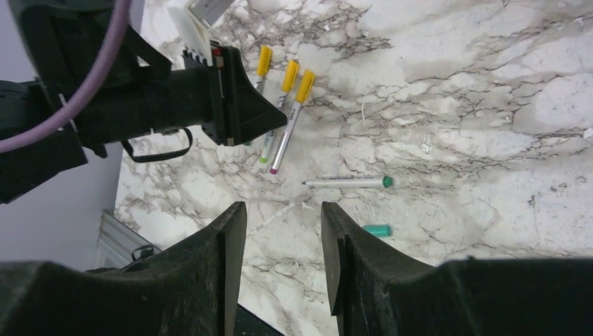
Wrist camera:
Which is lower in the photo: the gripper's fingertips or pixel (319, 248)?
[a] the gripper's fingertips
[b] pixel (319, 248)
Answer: b
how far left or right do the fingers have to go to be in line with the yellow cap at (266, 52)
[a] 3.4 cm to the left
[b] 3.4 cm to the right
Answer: a
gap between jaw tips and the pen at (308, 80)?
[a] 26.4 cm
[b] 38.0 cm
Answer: a
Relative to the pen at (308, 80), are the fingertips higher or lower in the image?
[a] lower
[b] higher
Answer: a
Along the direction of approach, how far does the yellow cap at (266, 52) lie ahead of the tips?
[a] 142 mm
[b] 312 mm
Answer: b
